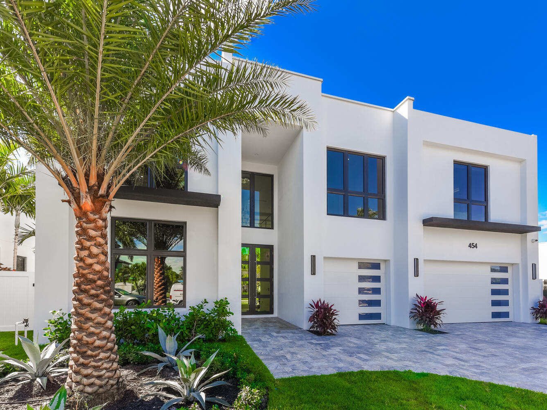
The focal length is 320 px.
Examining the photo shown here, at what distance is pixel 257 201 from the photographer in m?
11.9

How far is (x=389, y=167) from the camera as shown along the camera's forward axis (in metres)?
10.7

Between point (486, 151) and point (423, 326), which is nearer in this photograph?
point (423, 326)

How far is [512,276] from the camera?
11.6m

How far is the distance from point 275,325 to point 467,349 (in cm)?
507

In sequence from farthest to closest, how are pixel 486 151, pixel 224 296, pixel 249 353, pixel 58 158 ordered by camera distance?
pixel 486 151, pixel 224 296, pixel 249 353, pixel 58 158

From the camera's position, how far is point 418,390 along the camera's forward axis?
4607 millimetres

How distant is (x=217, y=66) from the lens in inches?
150

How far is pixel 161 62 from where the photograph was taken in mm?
3640

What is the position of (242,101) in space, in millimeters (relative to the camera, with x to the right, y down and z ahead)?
(-427, -1444, 4413)

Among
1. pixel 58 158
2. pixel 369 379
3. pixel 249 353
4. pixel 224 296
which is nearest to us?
pixel 58 158

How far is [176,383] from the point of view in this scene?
13.1 ft

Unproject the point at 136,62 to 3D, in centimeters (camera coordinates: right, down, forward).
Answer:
(-156, -163, 368)

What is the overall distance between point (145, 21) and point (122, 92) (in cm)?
88

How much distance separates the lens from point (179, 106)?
451cm

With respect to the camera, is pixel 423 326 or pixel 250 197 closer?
pixel 423 326

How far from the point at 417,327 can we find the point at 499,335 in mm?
2172

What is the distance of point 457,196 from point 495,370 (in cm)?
685

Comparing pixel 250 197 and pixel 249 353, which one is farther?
pixel 250 197

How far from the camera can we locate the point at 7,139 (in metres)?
4.52

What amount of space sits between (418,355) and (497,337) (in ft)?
12.2

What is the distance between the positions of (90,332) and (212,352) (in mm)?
2336

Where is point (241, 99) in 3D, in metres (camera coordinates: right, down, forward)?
(-0.44, -1.46, 4.40)
